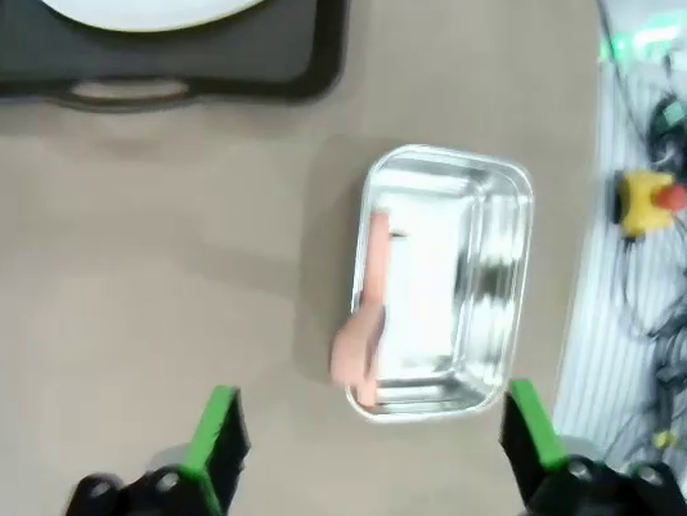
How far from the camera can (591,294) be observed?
597mm

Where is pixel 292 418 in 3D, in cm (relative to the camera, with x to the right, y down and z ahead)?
(-4.1, 12.7, 35.5)

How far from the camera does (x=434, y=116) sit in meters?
0.347

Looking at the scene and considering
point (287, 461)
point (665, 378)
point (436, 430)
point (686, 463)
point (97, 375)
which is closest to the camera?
point (97, 375)

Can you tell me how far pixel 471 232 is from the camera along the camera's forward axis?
0.369 metres

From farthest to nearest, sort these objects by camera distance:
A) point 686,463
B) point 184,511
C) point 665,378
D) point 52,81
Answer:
1. point 686,463
2. point 665,378
3. point 52,81
4. point 184,511

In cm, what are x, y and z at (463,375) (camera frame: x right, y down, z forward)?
(9.8, 9.6, 36.5)

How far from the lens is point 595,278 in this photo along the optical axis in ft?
1.956

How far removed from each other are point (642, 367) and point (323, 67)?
694 mm

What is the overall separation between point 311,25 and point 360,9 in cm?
4.2

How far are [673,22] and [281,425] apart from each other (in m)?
0.683

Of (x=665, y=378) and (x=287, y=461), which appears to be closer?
(x=287, y=461)

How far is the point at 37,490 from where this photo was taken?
0.303 m

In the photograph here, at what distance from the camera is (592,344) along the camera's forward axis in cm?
61.1

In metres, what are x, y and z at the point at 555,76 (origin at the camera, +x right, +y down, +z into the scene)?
(0.188, -0.164, 0.369)

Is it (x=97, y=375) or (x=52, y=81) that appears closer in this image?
(x=52, y=81)

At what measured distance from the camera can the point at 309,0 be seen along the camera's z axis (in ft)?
0.999

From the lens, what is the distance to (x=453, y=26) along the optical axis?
338 millimetres

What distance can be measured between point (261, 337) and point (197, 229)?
92 millimetres

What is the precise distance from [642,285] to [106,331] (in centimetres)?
71.3

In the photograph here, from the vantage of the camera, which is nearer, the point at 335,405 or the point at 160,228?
the point at 160,228

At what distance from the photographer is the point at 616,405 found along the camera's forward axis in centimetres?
64.8

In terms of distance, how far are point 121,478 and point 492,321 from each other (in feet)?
1.071
